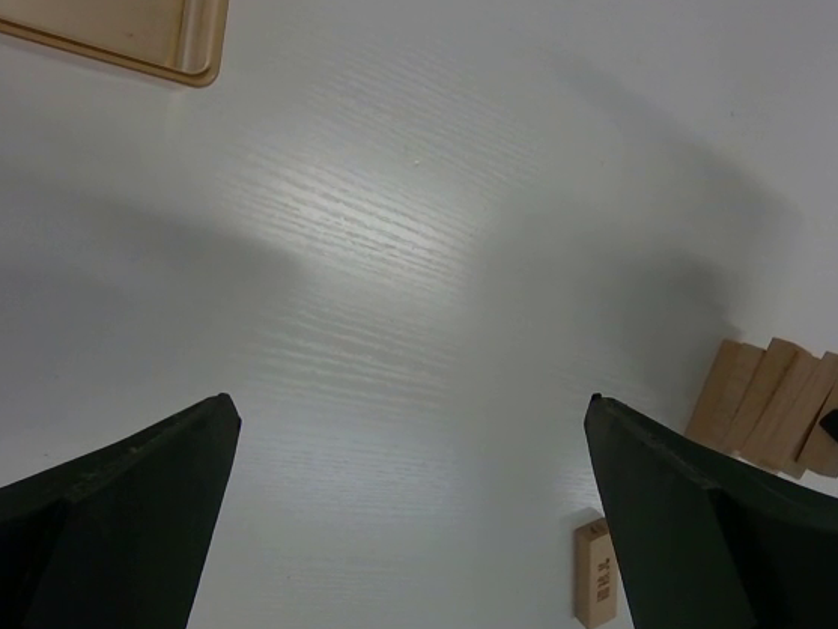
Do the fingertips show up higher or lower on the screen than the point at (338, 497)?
higher
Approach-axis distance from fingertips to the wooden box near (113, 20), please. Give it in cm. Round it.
13 centimeters
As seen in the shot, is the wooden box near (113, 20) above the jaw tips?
yes
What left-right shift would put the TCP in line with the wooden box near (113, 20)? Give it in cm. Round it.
10 centimeters to the left
